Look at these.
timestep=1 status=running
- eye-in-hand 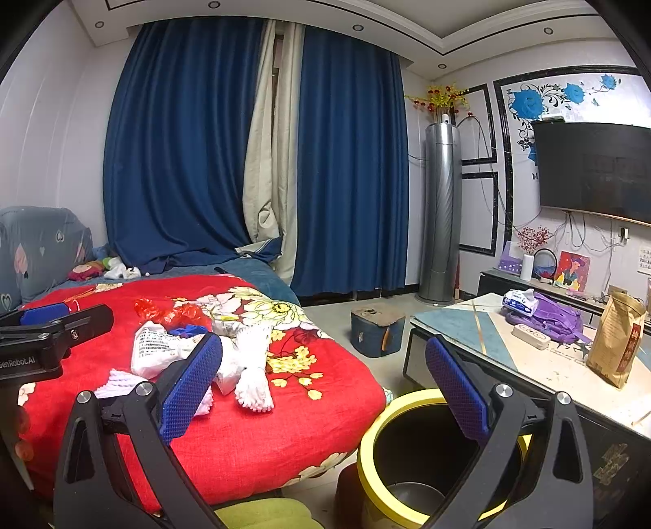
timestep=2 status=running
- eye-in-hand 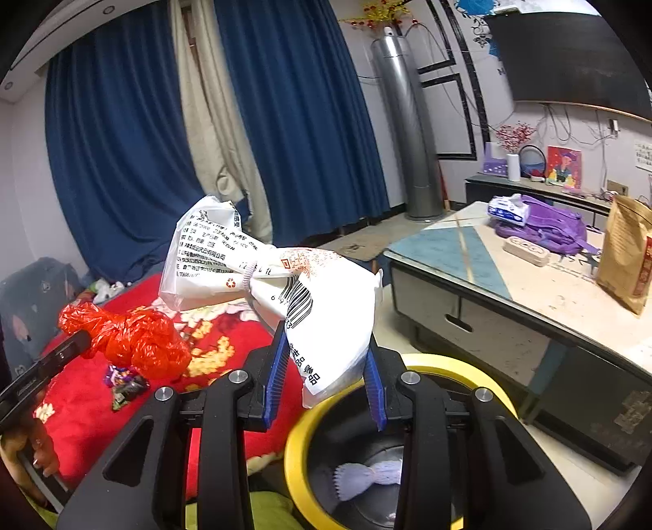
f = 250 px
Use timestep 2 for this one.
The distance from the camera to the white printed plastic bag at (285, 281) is 0.12 m.
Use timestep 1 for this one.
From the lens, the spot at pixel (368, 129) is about 2.03 m away.
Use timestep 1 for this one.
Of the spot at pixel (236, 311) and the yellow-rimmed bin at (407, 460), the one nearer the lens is the yellow-rimmed bin at (407, 460).
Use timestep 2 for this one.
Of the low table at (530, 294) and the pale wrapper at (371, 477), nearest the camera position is the pale wrapper.
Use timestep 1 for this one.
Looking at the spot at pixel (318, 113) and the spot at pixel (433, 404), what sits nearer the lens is the spot at pixel (433, 404).
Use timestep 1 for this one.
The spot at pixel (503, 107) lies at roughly 1.56 m from the camera.
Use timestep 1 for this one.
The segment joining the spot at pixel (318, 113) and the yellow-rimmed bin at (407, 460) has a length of 2.21 m.
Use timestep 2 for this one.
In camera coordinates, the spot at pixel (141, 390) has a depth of 0.25 m.
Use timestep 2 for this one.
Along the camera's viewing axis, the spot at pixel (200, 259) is 0.13 m out.
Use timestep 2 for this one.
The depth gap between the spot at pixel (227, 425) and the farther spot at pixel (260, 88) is 1.47 m.
